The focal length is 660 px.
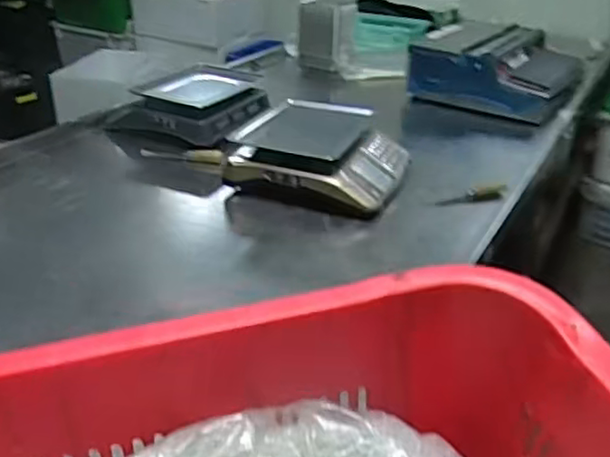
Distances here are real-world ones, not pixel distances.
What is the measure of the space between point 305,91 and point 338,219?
1.021 m

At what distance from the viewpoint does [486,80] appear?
5.650 ft

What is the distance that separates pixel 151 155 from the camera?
61.53 inches

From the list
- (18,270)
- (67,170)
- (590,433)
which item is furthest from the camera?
(67,170)

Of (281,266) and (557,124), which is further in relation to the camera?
(557,124)

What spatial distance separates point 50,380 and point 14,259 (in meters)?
0.913

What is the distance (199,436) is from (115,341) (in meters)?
0.073

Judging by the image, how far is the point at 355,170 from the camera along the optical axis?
4.429ft

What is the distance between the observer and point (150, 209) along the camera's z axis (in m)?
1.389

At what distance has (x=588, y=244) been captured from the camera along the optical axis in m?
2.560

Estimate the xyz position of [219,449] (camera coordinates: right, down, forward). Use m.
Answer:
(-0.048, 0.125, 0.372)

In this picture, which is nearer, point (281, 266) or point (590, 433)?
point (590, 433)

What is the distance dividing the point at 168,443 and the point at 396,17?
2405 millimetres

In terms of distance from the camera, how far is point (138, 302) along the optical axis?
107.2 centimetres

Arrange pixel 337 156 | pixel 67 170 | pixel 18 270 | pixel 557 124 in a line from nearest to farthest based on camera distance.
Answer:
1. pixel 18 270
2. pixel 337 156
3. pixel 67 170
4. pixel 557 124

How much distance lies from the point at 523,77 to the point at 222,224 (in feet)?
3.307

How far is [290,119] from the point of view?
1.511m

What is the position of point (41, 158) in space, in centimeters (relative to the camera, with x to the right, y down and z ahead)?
(-61.6, -16.3, 154.2)

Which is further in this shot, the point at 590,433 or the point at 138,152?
the point at 138,152

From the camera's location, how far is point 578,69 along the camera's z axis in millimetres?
2085

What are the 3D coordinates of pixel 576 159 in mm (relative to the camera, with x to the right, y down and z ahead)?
(1064, -269, 2555)

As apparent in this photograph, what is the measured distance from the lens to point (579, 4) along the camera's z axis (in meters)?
2.611

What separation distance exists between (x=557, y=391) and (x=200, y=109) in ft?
4.406
